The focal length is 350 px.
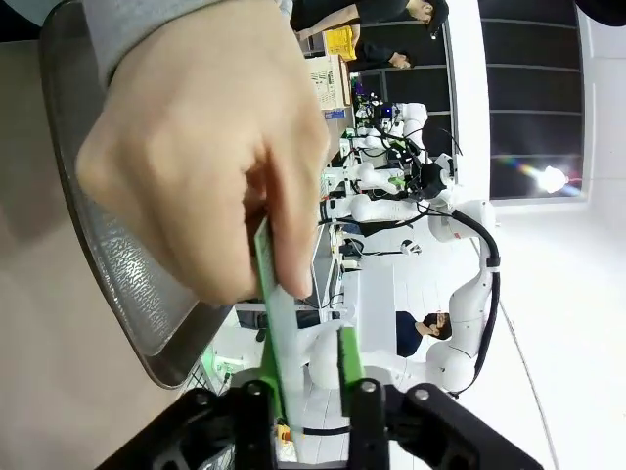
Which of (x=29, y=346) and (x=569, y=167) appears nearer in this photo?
(x=29, y=346)

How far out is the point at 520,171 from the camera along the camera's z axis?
498.7cm

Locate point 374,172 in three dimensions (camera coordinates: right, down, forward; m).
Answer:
(0.460, -0.505, 2.611)

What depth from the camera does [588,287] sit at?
3.259 m

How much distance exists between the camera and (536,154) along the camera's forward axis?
188.69 inches

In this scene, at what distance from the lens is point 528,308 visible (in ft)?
10.847

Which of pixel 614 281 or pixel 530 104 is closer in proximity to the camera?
pixel 614 281

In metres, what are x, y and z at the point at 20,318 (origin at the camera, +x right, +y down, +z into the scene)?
(-0.317, 0.085, 0.280)

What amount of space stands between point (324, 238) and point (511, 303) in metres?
2.475

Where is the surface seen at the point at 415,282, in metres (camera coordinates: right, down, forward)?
(1.188, 0.498, 3.980)

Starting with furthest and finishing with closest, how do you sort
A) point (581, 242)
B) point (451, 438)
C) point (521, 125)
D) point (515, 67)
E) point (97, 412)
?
point (521, 125)
point (515, 67)
point (581, 242)
point (97, 412)
point (451, 438)

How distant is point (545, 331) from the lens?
9.790ft

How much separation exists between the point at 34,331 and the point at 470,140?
18.757 ft

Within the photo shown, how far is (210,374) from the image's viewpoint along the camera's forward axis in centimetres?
90.9

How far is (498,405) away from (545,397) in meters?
0.457

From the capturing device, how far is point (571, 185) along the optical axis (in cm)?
479.6

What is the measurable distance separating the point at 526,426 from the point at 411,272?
2.300 metres

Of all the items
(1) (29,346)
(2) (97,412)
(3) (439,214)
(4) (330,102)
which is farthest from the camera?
(4) (330,102)

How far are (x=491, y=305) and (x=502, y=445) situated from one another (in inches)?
34.38

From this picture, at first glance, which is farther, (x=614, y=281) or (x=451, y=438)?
(x=614, y=281)

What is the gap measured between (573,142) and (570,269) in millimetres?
2405

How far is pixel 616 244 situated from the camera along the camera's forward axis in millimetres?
3675

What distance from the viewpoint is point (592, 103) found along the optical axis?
158.03 inches
